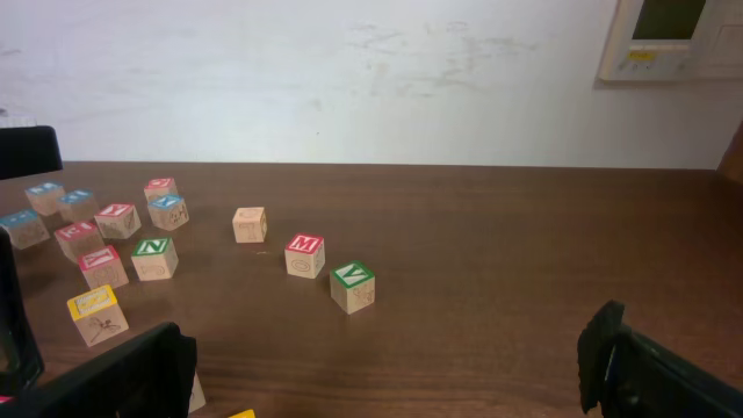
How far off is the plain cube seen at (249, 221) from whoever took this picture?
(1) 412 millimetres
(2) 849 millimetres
1
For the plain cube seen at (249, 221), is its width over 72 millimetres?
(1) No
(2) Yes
1
